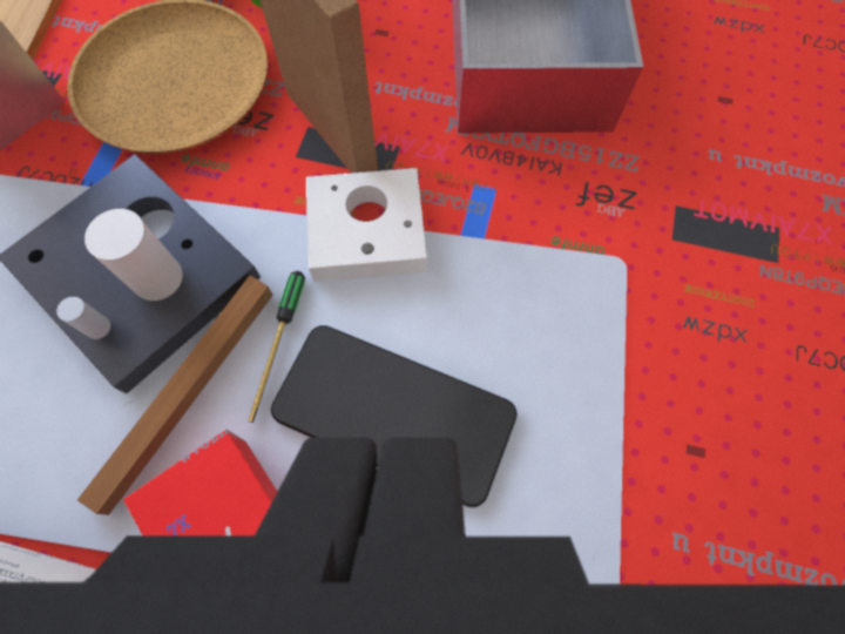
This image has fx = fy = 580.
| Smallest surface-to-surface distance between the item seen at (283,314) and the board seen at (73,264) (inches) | 0.9 |
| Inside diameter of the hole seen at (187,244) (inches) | 0.3 |
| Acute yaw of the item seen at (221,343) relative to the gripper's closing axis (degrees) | 60 |
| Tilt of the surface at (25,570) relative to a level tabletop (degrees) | 55 |
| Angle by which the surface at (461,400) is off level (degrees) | 0 |
